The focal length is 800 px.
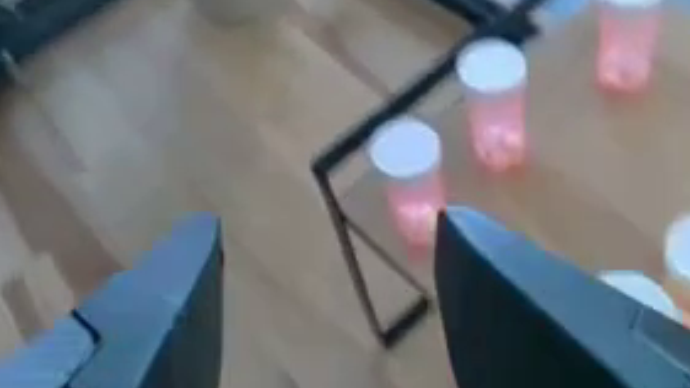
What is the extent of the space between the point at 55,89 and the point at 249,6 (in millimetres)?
189

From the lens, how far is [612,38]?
0.355 metres

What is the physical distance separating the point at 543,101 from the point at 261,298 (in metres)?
0.232

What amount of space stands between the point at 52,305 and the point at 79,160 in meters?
0.130

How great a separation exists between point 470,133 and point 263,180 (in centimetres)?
22.9

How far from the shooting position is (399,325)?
0.498 meters

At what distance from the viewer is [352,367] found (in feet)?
1.611

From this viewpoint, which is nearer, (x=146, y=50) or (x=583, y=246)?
(x=583, y=246)

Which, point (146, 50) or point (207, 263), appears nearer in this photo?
point (207, 263)

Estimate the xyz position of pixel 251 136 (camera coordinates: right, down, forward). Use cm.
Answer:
(-7.3, -4.5, 60.7)

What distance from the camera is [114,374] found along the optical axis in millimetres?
63

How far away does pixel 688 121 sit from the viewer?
0.369 m

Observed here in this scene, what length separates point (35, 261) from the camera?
576 mm

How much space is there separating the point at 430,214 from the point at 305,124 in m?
0.284

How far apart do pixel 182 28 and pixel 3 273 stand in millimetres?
262

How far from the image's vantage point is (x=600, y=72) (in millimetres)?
383

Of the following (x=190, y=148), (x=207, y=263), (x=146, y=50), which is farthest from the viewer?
(x=146, y=50)

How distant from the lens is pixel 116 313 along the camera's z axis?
73 mm

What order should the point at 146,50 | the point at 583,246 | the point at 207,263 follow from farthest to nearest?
the point at 146,50 → the point at 583,246 → the point at 207,263

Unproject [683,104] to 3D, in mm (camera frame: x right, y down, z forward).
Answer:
(153, -42, 376)

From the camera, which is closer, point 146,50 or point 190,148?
point 190,148

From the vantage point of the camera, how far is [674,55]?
0.393m

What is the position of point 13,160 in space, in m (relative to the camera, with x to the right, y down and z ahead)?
(-0.277, -0.027, 0.641)
